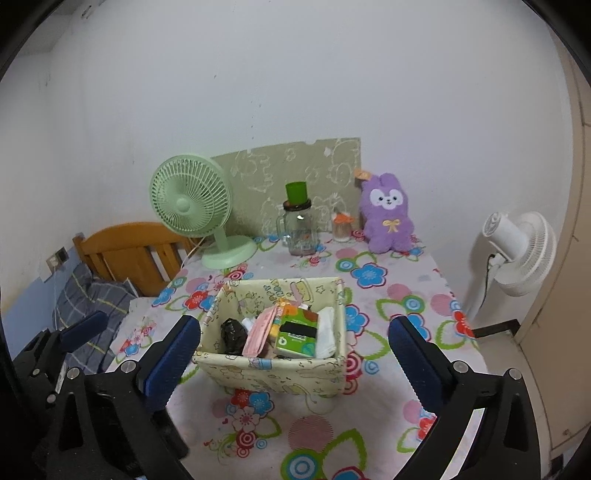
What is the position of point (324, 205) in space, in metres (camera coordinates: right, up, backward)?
(0.092, 0.143, -0.668)

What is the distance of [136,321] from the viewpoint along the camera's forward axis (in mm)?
569

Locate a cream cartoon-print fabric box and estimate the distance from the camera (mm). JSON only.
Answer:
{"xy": [273, 371], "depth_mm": 238}

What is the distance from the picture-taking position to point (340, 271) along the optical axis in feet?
1.703

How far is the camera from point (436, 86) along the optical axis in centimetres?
42.0

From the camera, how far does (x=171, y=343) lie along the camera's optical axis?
0.273 ft

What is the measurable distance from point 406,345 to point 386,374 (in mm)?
248

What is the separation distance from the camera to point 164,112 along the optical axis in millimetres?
549

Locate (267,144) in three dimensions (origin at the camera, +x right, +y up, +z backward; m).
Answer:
(-0.075, 0.310, -0.594)

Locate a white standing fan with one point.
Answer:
(517, 251)

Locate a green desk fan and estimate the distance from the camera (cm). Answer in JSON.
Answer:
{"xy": [195, 210], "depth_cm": 47.4}

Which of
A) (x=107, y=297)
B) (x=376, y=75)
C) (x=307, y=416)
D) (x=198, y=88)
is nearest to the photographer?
(x=307, y=416)

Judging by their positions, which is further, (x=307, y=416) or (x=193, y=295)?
(x=193, y=295)

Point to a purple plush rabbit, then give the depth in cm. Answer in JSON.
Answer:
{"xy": [387, 218], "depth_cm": 52.9}

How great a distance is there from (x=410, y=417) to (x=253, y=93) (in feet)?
2.544

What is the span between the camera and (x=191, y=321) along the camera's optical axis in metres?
0.101

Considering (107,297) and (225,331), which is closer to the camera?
(225,331)

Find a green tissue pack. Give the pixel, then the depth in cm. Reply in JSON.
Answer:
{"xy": [297, 332], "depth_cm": 28.4}

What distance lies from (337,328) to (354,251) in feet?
1.101

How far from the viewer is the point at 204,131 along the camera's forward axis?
0.584 m

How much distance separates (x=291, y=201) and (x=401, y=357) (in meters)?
0.483

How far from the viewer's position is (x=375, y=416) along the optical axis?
22.7cm
